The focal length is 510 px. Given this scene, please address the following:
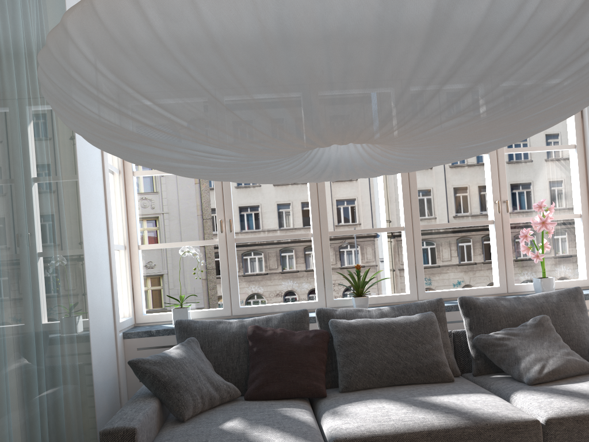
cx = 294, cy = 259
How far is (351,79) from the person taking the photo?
2.82 feet

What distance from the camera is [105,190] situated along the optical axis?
3139mm

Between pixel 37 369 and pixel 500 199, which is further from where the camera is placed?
pixel 500 199

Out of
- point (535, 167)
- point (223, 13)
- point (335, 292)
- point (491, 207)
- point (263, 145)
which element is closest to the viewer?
point (223, 13)

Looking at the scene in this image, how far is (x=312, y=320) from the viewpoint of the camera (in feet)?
11.2

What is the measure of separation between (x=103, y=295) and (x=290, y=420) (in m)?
1.35

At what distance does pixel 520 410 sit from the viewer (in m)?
2.38

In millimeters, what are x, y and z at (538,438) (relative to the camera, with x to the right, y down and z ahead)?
(1083, 796, 2255)

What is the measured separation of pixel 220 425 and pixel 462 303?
1701mm

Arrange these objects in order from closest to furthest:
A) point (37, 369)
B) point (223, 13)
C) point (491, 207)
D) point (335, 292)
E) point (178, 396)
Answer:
point (223, 13) < point (37, 369) < point (178, 396) < point (491, 207) < point (335, 292)

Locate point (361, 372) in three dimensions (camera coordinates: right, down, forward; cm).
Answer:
(37, 63, 284)

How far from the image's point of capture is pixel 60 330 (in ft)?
7.52

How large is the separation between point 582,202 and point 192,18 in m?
3.90

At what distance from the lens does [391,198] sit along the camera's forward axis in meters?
53.8

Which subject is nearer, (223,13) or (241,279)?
(223,13)

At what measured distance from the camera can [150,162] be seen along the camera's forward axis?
1.35 metres

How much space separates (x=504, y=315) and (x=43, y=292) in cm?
257

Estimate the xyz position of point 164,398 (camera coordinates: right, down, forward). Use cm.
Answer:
(-65, 70, 254)

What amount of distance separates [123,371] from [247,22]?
2912 mm

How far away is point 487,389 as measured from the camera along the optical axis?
284 cm

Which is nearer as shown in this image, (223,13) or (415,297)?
(223,13)

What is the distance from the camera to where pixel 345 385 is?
2.82 metres

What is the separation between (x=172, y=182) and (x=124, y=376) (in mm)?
59281
